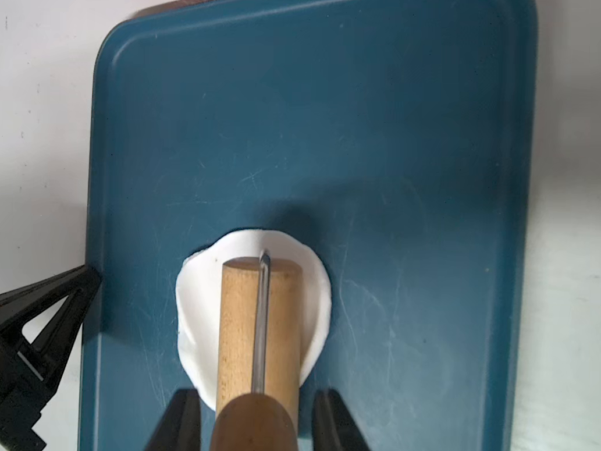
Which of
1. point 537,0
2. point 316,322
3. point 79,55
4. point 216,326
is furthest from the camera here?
point 79,55

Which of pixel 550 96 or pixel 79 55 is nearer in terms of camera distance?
pixel 550 96

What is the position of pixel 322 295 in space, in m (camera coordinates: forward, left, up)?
(0.202, -0.010, -0.032)

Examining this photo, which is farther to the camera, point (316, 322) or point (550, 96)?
point (316, 322)

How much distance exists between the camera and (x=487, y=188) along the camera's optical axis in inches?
6.77

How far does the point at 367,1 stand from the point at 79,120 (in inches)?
9.46

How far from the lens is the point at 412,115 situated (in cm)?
18.2

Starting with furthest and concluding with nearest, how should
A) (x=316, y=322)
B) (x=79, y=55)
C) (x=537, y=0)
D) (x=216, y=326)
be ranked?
1. (x=79, y=55)
2. (x=216, y=326)
3. (x=316, y=322)
4. (x=537, y=0)

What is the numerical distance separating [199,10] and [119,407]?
26.5 cm

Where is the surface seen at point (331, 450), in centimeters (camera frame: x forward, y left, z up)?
(7.2, -0.5, -3.6)

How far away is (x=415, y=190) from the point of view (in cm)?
18.4

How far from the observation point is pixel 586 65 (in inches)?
6.17

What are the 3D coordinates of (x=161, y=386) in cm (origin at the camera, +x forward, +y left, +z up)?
(26.6, 9.5, -10.0)

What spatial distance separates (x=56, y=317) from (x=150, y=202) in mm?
108

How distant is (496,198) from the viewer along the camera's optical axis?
0.171 m

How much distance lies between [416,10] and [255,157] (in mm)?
105

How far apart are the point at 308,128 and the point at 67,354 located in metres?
0.218

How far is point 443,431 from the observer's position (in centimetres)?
18.8

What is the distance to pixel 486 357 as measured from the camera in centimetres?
17.8

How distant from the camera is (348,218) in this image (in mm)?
198

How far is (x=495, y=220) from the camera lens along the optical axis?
0.564 feet

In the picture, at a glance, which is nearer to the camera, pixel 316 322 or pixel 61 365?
pixel 316 322

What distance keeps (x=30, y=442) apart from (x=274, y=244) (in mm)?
176
